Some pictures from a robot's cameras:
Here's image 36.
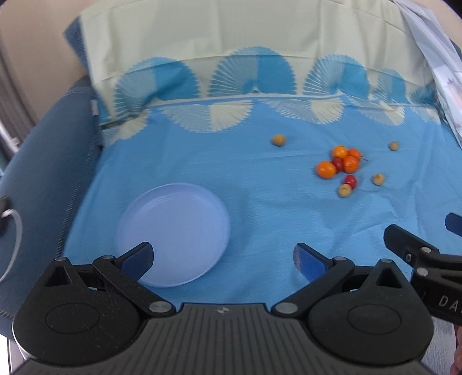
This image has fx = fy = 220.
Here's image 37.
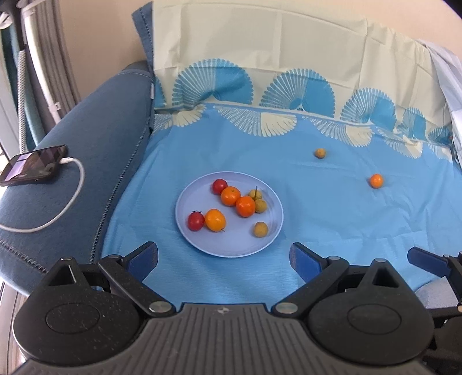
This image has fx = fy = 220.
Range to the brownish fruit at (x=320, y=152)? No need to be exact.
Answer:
~51 cm
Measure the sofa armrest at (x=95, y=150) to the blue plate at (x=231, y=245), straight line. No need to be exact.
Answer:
~30 cm
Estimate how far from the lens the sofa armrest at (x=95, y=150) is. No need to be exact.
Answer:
~33 cm
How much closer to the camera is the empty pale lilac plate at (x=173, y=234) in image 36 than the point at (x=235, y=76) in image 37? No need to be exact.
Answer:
23 cm
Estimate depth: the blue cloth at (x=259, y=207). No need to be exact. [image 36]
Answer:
~38 cm
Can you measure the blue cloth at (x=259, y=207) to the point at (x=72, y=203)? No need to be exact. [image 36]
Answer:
~39 cm
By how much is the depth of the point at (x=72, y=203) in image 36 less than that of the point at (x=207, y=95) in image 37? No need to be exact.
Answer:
24 cm
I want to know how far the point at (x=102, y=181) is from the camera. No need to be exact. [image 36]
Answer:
~43 cm
